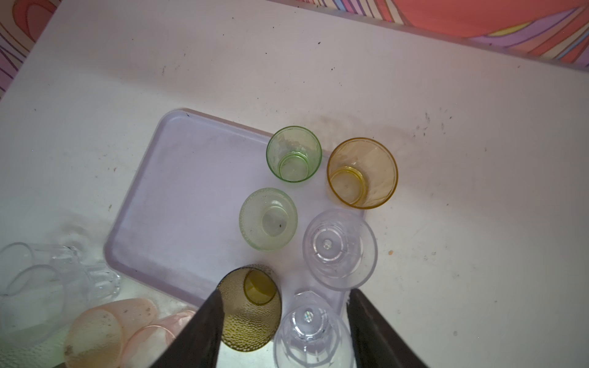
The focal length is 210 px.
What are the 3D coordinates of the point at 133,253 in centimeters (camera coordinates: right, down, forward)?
(-24.3, 10.6, 33.6)

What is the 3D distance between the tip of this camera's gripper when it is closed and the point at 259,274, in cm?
14.3

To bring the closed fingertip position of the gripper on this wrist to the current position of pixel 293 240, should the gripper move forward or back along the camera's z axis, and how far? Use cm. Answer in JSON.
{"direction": "forward", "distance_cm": 23.1}

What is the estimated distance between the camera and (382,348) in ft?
0.207

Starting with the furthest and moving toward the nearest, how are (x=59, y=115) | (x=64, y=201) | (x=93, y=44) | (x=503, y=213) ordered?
1. (x=93, y=44)
2. (x=59, y=115)
3. (x=64, y=201)
4. (x=503, y=213)

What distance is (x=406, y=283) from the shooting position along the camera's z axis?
0.304 metres

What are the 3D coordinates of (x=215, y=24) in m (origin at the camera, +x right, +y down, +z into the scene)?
(-0.138, -0.306, 0.423)

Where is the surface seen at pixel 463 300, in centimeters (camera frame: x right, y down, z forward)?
(25.9, 15.7, 29.5)

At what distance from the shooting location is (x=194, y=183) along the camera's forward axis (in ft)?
1.161

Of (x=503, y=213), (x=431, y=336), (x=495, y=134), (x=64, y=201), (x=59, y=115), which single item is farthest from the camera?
(x=59, y=115)

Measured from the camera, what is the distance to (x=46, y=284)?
0.826 feet

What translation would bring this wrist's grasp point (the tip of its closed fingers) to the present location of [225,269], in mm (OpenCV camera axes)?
(-88, 76, 228)

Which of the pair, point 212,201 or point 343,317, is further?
point 212,201

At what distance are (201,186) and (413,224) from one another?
1.144ft

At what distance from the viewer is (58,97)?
41.4 cm

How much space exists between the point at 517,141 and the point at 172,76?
0.616 metres

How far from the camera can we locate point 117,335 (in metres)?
0.248

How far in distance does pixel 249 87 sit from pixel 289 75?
7.8 centimetres

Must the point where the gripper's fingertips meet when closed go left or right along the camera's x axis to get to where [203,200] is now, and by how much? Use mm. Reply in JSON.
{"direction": "left", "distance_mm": 132}

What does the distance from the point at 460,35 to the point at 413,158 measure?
0.266m

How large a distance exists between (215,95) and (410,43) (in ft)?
1.238

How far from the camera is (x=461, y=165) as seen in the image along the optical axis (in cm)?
33.4

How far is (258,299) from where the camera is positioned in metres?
0.221

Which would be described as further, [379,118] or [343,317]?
[379,118]

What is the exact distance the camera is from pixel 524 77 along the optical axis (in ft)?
1.173

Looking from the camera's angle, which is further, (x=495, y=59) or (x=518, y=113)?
(x=495, y=59)

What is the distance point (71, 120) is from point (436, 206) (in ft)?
2.210
